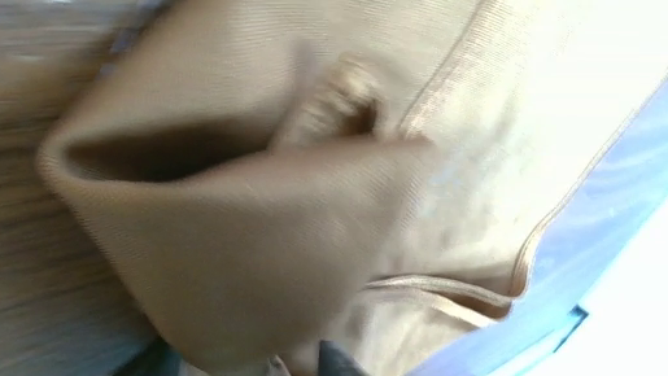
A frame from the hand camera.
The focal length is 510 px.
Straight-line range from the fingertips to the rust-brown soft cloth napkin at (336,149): 6.7 centimeters.
